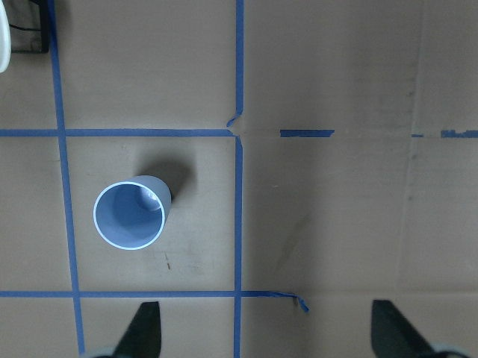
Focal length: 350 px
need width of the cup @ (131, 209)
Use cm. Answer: 8.1
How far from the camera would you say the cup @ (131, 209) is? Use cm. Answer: 46.5
